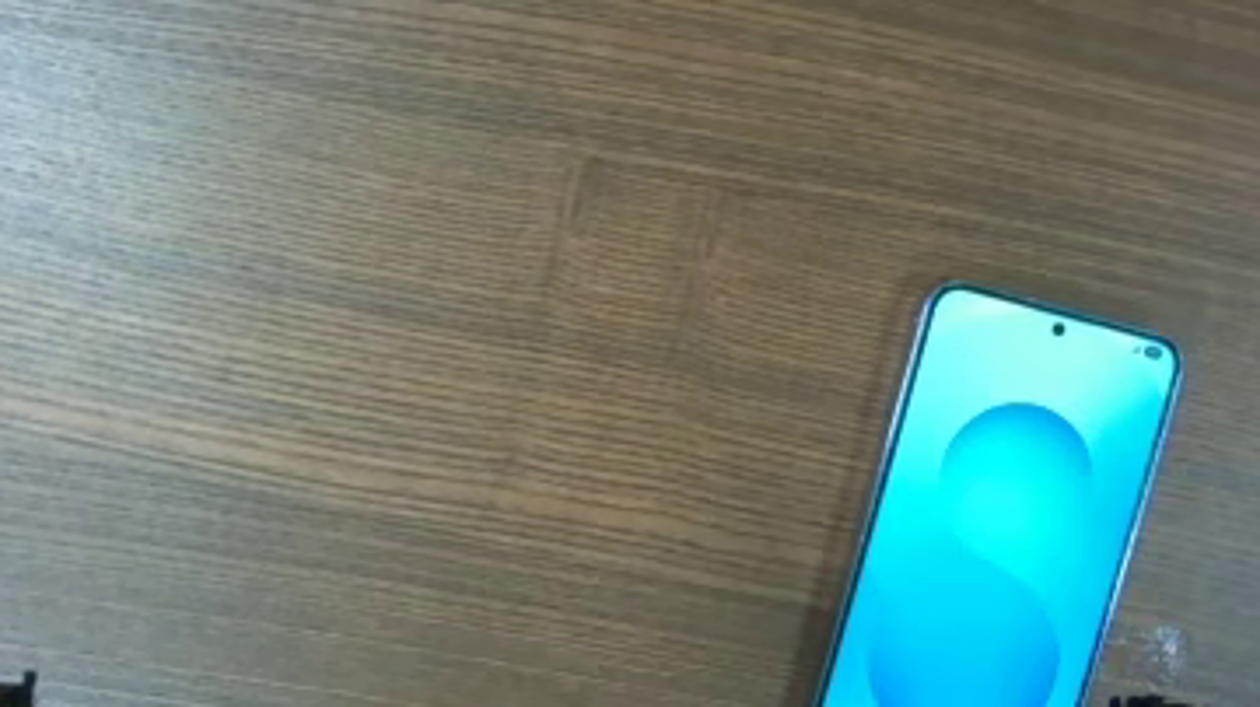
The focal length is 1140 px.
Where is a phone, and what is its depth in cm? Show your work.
Position in the image: (1037, 386)
Edge pixels: (862, 541), (1112, 609)
Span in pixels = √((1112 − 862)² + (609 − 541)²) = 259 px
Actual span ≈ 7.0 cm
Depth = focal length × actual span ÷ span in pixels = 1140 × 7.0 ÷ 259 = 30.8 cm
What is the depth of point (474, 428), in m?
0.299
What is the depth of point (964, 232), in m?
0.302
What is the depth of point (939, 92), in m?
0.299
